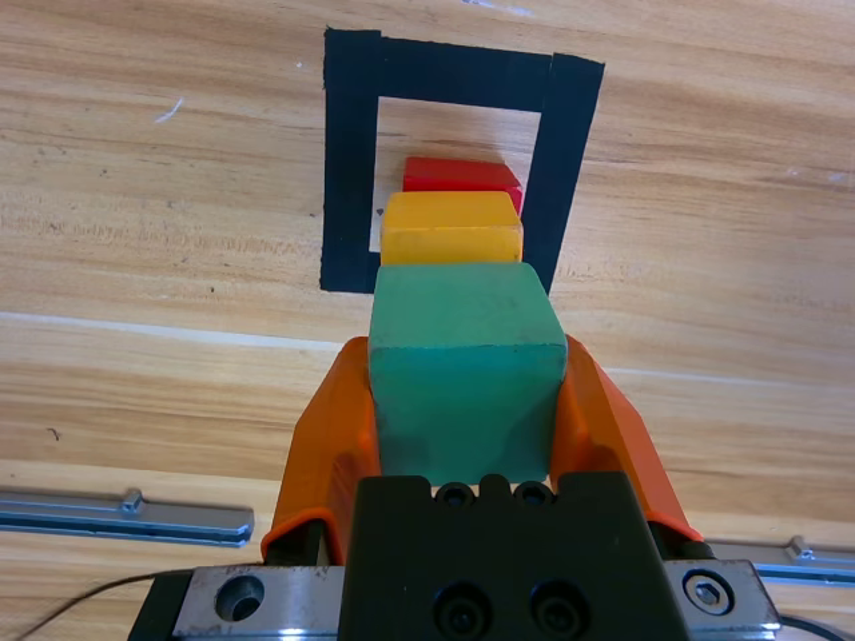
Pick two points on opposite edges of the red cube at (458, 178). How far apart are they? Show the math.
True span ≈ 4.3 cm
Edge pixels: (405, 168), (521, 190)
Span in the image = √((521 − 405)² + (190 − 168)²) = 118 px
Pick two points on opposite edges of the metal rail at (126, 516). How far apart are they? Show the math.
True span ≈ 2.6 cm
Edge pixels: (125, 538), (128, 490)
Span in the image = √((128 − 125)² + (538 − 490)²) = 48 px
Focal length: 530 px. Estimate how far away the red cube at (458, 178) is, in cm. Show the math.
Depth = focal length × true span / span in the image = 530 × 4.3 / 118 = 19.3 cm
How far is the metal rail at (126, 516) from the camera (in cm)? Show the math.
Depth = focal length × true span / span in the image = 530 × 2.6 / 48 = 28.7 cm
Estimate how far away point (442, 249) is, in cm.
13.9
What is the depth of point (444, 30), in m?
0.187
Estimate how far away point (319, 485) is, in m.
0.091
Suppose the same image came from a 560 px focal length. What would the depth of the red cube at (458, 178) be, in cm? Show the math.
Depth = focal length × true span / span in the image = 560 × 4.3 / 118 = 20.4 cm
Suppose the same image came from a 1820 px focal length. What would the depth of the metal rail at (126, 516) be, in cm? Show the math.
Depth = focal length × true span / span in the image = 1820 × 2.6 / 48 = 98.6 cm
